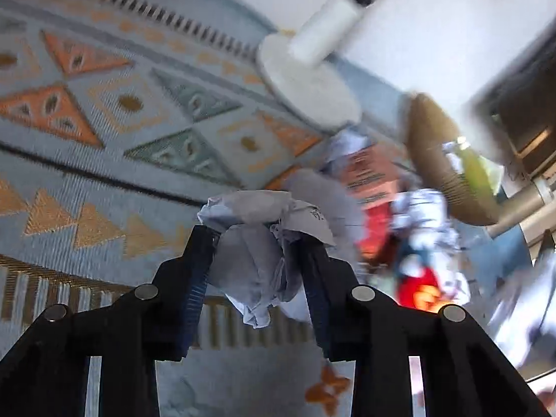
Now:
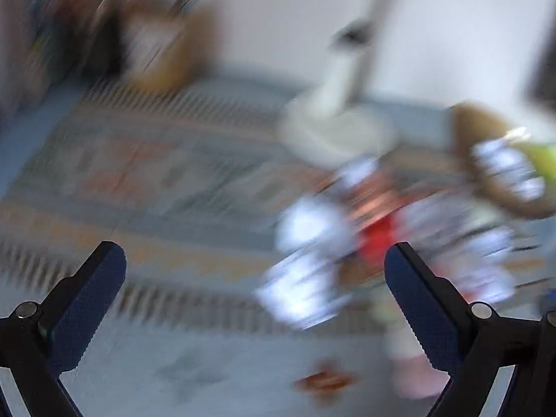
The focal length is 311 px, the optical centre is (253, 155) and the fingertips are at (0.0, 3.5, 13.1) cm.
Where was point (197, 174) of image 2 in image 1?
[159, 105]
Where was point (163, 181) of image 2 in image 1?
[114, 106]
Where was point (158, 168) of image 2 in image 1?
[107, 87]
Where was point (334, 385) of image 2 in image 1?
[336, 391]
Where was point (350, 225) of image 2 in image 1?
[355, 206]
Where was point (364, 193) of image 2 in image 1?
[364, 167]
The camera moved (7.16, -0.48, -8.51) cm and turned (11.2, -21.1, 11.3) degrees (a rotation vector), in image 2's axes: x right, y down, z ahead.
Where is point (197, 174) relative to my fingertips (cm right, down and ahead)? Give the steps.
Same point in image 1: (159, 105)
Lens distortion: small
With the camera's turn undone = (159, 105) rotated by (-11.2, 21.1, -11.3) degrees = (275, 175)
Disparity in x = 275 - 197 = 78 px
Pixels from centre = 275 - 253 = 22 px
Depth = (focal length * move right - pixels from centre * move ahead) / disparity = (311 * 7.16 - 22 * (-8.51)) / 78 = (2226.76 - (-187.22)) / 78 = 2413.98 / 78 = 30.9 cm
Right of the camera = (x - centre x) * depth / focal length = (197 - 253) * 30.9 / 311 = -5.6 cm
Down from the camera = (y - centre y) * depth / focal length = (174 - 155) * 30.9 / 311 = 1.9 cm
Offset = (right, down, depth) - fingertips = (-5.6, 1.9, 30.9) - (0.0, 3.5, 13.1) = (-5.6, -1.6, 17.8) cm
Between the fingers? no
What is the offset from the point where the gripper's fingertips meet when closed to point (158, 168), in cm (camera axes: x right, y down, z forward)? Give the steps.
Same point in image 1: (107, 87)
Lens distortion: too large to triangulate
Estimated depth ≈ 31.4 cm
Right of the camera ≈ -9.9 cm
Down from the camera ≈ 1.4 cm
Offset = (right, down, depth) - fingertips = (-9.9, 1.4, 31.4) - (0.0, 3.5, 13.1) = (-9.9, -2.1, 18.3) cm
Between the fingers? no
